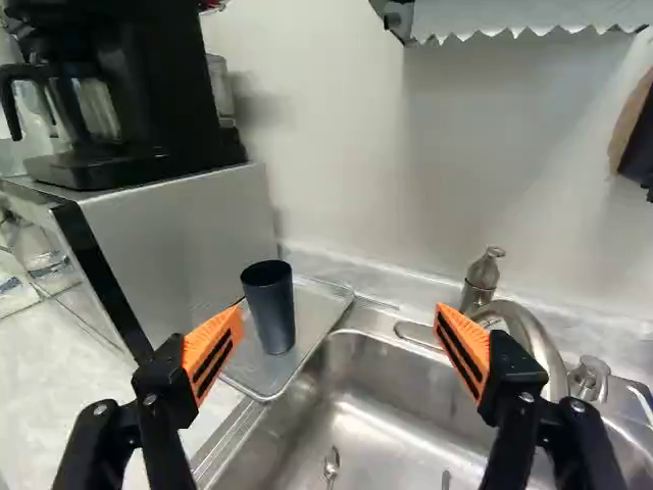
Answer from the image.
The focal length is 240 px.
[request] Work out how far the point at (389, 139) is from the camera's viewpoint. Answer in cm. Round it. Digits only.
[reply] 48
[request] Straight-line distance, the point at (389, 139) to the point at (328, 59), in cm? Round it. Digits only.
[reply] 19
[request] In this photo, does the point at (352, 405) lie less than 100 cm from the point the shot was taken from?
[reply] Yes
